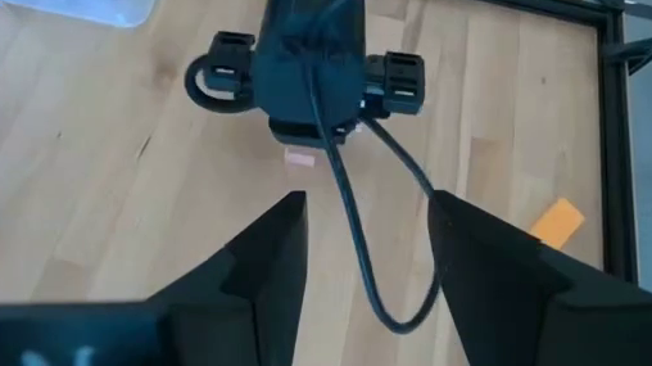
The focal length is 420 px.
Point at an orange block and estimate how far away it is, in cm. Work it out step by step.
Location: (555, 226)
Edge pixels: (545, 213), (569, 236)
Size in pixels = √((569 - 545)² + (236 - 213)²) = 33 px
Physical size ≈ 3.2 cm
Distance from the camera = focal length · physical size / size in pixels = 420 · 3.2 / 33 = 40.7 cm
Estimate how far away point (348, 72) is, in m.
0.218
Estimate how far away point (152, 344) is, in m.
0.035
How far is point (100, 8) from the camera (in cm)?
45.7
